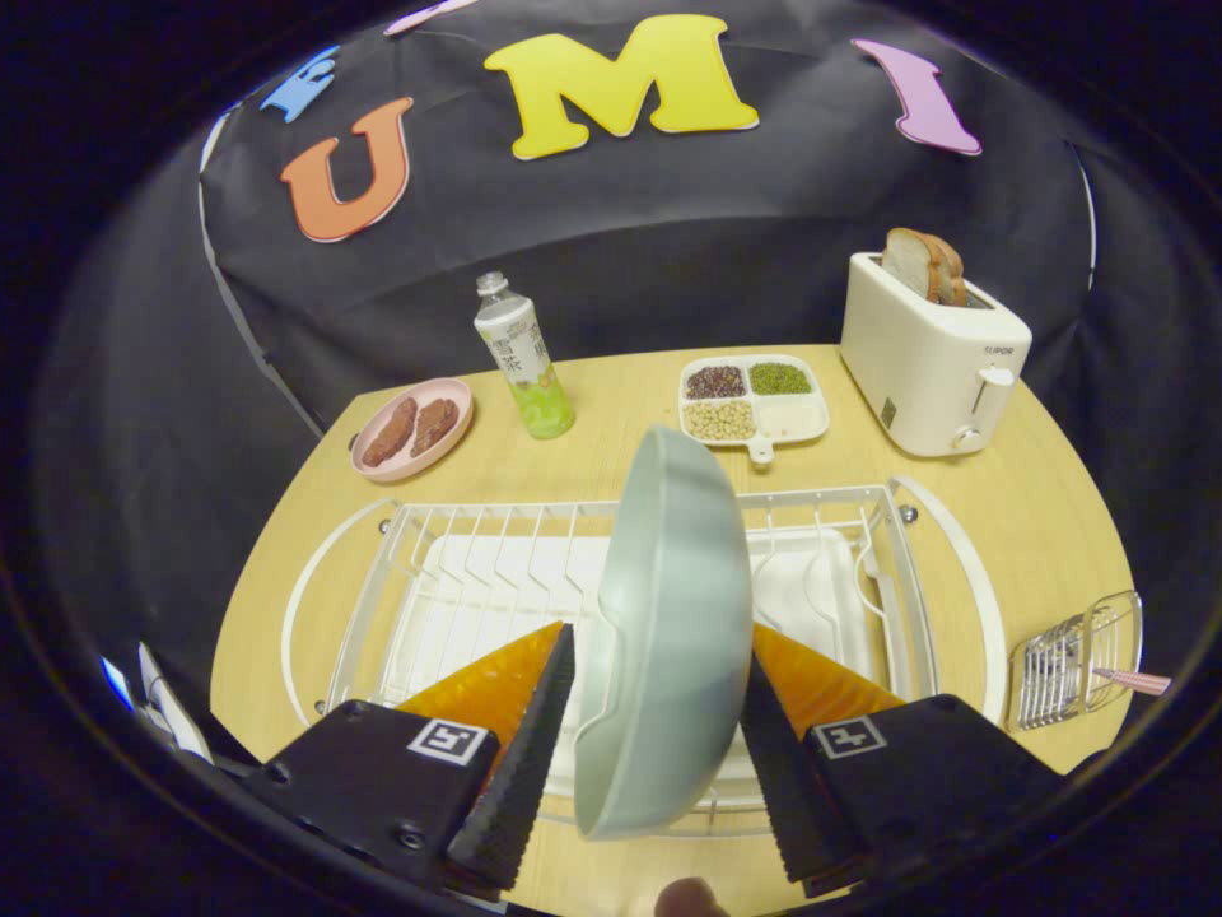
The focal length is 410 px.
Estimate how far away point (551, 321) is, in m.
0.622
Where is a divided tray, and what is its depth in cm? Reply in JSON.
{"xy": [755, 400], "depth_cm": 46.9}
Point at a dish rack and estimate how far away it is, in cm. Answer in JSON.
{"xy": [434, 575], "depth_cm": 33.9}
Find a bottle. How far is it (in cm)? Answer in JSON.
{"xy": [522, 355], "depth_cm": 39.3}
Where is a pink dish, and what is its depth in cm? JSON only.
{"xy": [413, 429], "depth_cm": 52.6}
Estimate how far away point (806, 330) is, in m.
0.617
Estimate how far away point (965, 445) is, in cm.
33.1
